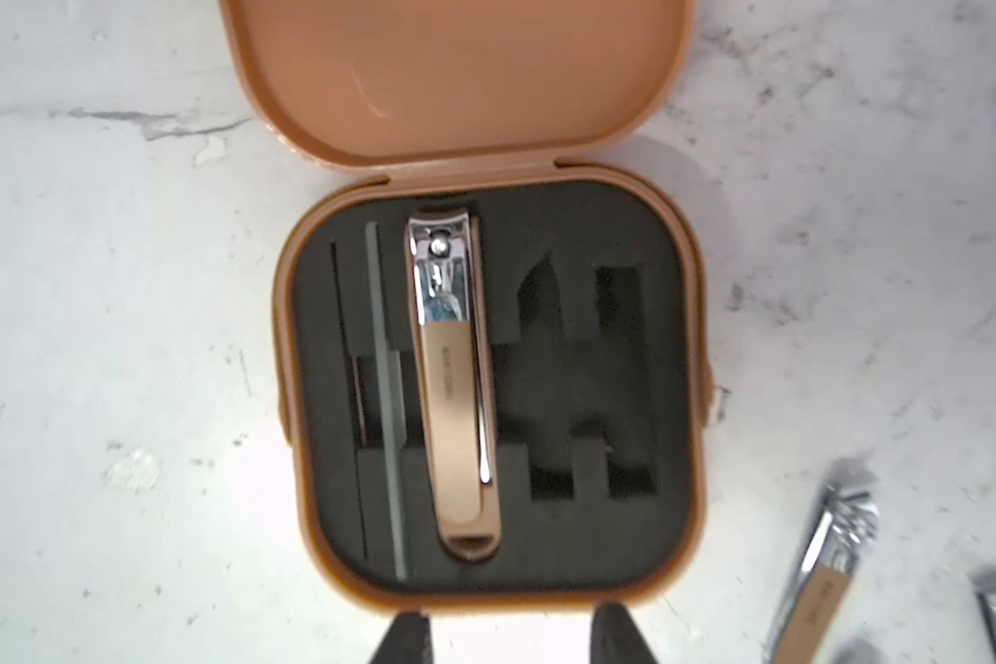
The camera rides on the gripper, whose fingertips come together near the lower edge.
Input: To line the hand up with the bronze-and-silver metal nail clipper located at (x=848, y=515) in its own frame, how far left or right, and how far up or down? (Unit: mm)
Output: To line the gripper up with the bronze-and-silver metal nail clipper located at (x=848, y=515) in its own frame, it should move 89 millimeters to the right and 28 millimeters down.
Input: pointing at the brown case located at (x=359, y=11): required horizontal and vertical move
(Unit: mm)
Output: Move 36 millimeters to the left and 83 millimeters up to align with the brown case located at (x=359, y=11).
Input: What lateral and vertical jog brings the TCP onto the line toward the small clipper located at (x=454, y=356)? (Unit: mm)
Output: Needs 14 millimeters to the left and 10 millimeters up to point at the small clipper located at (x=454, y=356).
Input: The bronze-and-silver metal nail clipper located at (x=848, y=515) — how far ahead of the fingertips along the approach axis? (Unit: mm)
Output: Something like 55 millimeters.
